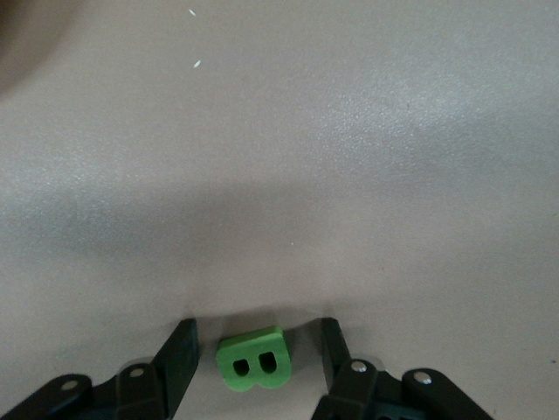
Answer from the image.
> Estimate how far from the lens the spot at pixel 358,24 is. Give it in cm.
14.0
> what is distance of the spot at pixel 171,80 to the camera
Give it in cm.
14.2
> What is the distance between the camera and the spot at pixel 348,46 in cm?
14.1
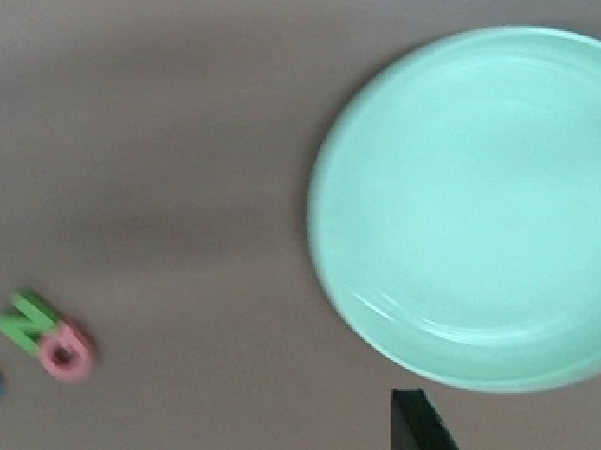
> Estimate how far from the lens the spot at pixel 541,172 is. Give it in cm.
36.4
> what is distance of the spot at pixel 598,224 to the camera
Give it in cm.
37.1
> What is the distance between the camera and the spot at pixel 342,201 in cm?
36.0
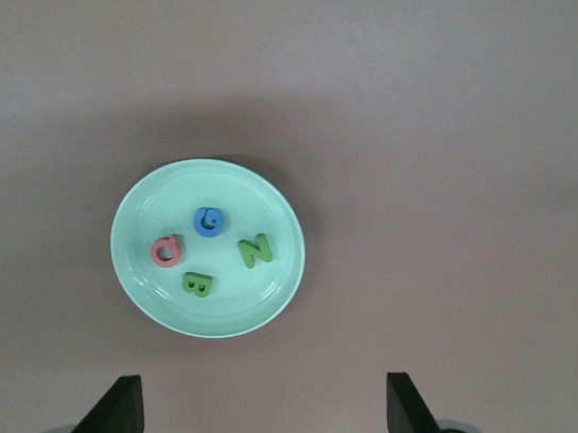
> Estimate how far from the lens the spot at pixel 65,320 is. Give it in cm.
47.7
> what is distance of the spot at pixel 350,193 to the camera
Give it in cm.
42.7
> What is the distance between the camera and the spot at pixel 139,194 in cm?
40.9
